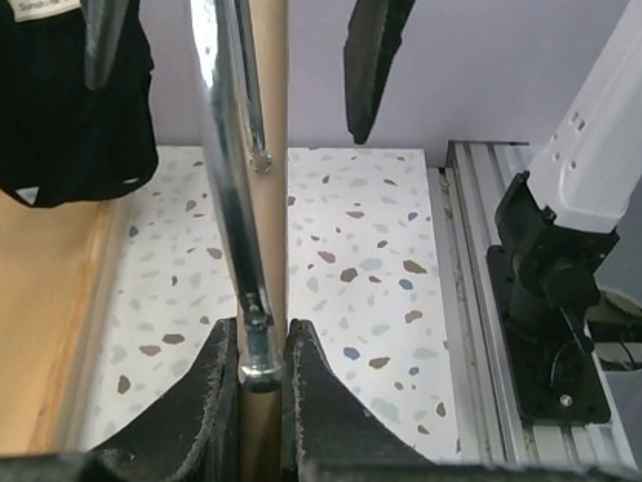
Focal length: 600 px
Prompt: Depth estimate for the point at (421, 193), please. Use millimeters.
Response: 711

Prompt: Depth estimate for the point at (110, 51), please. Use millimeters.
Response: 174

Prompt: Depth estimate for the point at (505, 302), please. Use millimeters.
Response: 565

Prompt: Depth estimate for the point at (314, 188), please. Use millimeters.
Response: 719

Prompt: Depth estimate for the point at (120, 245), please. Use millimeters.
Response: 648

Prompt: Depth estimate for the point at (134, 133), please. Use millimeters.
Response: 580

